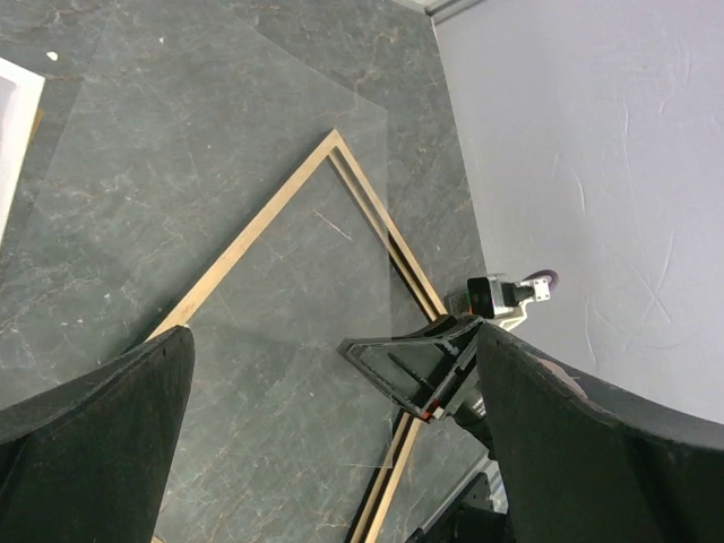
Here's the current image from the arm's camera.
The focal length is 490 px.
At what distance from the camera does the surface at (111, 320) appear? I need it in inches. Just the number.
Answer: 14
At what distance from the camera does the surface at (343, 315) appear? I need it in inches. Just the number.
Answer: 22
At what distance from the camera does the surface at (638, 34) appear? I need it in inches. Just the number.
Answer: 28
